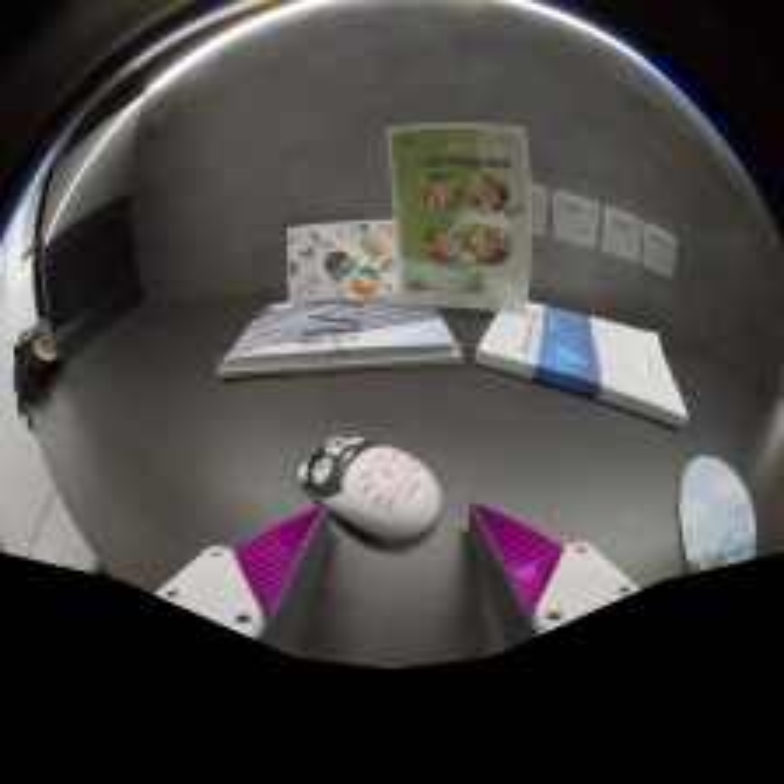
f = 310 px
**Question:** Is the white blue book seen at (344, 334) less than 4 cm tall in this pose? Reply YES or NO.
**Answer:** YES

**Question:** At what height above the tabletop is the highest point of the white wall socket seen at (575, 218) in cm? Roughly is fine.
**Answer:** 23

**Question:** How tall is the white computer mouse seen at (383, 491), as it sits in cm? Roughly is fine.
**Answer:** 4

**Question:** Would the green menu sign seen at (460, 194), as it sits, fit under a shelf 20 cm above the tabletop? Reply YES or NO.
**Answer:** NO

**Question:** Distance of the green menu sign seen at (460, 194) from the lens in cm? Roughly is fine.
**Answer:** 38

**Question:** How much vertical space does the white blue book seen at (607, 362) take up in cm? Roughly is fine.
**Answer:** 3

